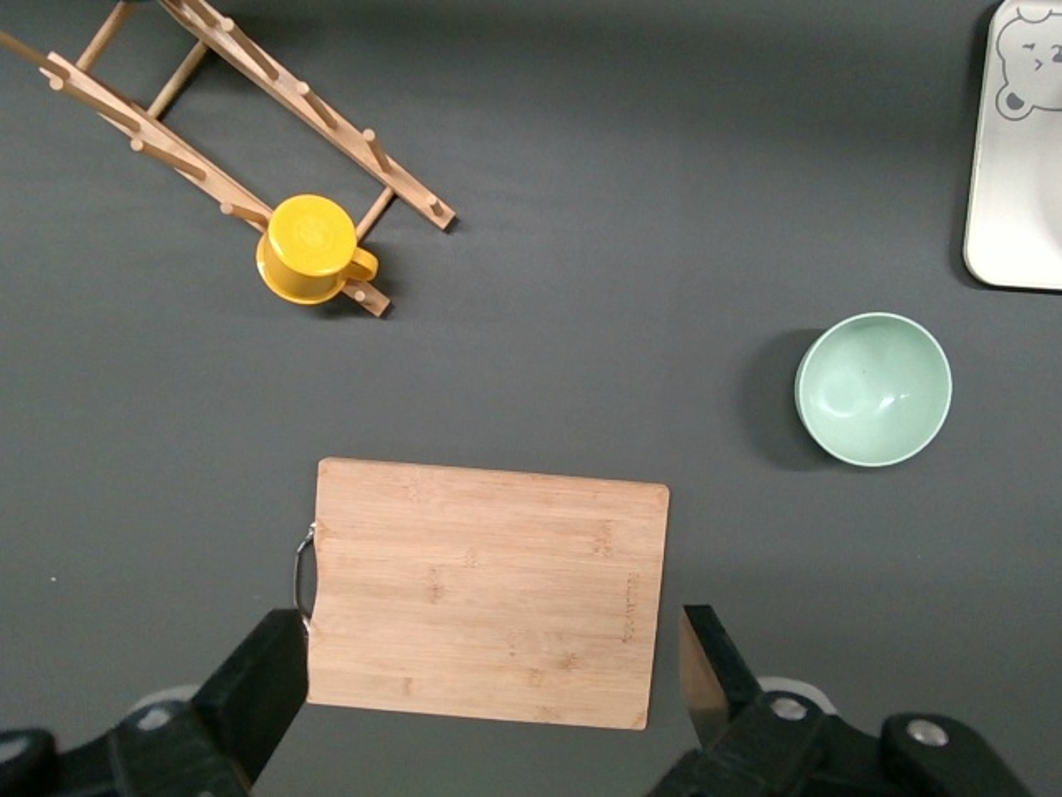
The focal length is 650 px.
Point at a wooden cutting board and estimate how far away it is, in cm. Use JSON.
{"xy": [485, 593], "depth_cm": 61.4}
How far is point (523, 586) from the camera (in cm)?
61.3
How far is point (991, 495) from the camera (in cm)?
61.8
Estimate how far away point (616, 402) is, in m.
0.61
